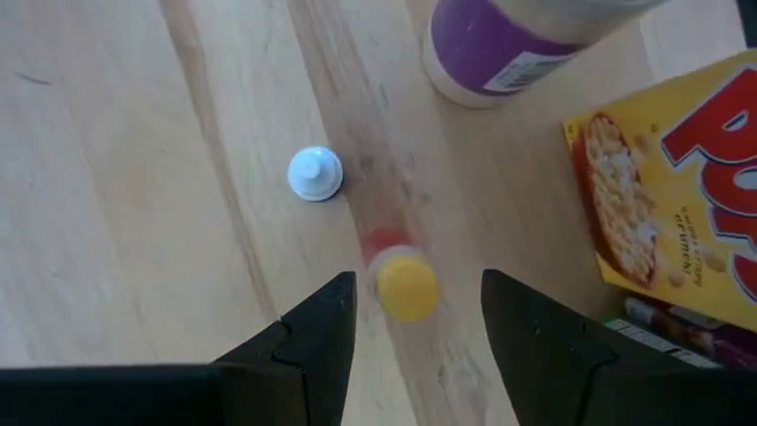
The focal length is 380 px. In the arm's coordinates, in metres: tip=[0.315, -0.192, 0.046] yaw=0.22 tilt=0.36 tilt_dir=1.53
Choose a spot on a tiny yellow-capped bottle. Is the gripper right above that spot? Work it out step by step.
Tiny yellow-capped bottle: at (406, 285)
Spot straight below the gripper: (417, 283)
Error right in the picture ≈ -0.005 m
Error up in the picture ≈ 0.002 m
Picture right, in the arm's axes = (cos(yaw), sin(yaw)) = (cos(0.22), sin(0.22)) = (0.976, 0.218)
Picture up, in the arm's axes = (-sin(yaw), cos(yaw)) = (-0.218, 0.976)
Move = error right × picture right + error up × picture up = -0.005 × (0.976, 0.218) + 0.002 × (-0.218, 0.976) = (-0.005, 0.001) m
Goal = tip + move = (0.315, -0.192) + (-0.005, 0.001) = (0.310, -0.191) m
Distance to move = √((-0.005)² + 0.001²) = 0.005 m
Lined up (within 0.02 m)? 0.005 < 0.02, so yes
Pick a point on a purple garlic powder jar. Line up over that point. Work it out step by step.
Purple garlic powder jar: at (503, 47)
Spot straight below the gripper: (417, 283)
Error right in the picture ≈ 0.021 m
Error up in the picture ≈ 0.064 m
Picture right, in the arm's axes = (cos(yaw), sin(yaw)) = (cos(0.22), sin(0.22)) = (0.976, 0.218)
Picture up, in the arm's axes = (-sin(yaw), cos(yaw)) = (-0.218, 0.976)
Move = error right × picture right + error up × picture up = 0.021 × (0.976, 0.218) + 0.064 × (-0.218, 0.976) = (0.007, 0.067) m
Goal = tip + move = (0.315, -0.192) + (0.007, 0.067) = (0.322, -0.125) m
Distance to move = √(0.007² + 0.067²) = 0.067 m
Lined up to begin with (within 0.02 m)? 0.067 ≥ 0.02, so no
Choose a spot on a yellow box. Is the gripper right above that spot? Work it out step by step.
Yellow box: at (674, 188)
Spot straight below the gripper: (417, 283)
Error right in the picture ≈ 0.076 m
Error up in the picture ≈ 0.027 m
Picture right, in the arm's axes = (cos(yaw), sin(yaw)) = (cos(0.22), sin(0.22)) = (0.976, 0.218)
Picture up, in the arm's axes = (-sin(yaw), cos(yaw)) = (-0.218, 0.976)
Move = error right × picture right + error up × picture up = 0.076 × (0.976, 0.218) + 0.027 × (-0.218, 0.976) = (0.068, 0.043) m
Goal = tip + move = (0.315, -0.192) + (0.068, 0.043) = (0.383, -0.149) m
Distance to move = √(0.068² + 0.043²) = 0.080 m
Lined up (within 0.02 m)? 0.080 ≥ 0.02, so no
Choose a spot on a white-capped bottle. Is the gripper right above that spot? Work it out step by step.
White-capped bottle: at (315, 174)
Spot straight below the gripper: (417, 283)
Error right in the picture ≈ -0.029 m
Error up in the picture ≈ 0.032 m
Picture right, in the arm's axes = (cos(yaw), sin(yaw)) = (cos(0.22), sin(0.22)) = (0.976, 0.218)
Picture up, in the arm's axes = (-sin(yaw), cos(yaw)) = (-0.218, 0.976)
Move = error right × picture right + error up × picture up = -0.029 × (0.976, 0.218) + 0.032 × (-0.218, 0.976) = (-0.035, 0.025) m
Goal = tip + move = (0.315, -0.192) + (-0.035, 0.025) = (0.280, -0.167) m
Distance to move = √((-0.035)² + 0.025²) = 0.043 m
Lined up (within 0.02 m)? 0.043 ≥ 0.02, so no
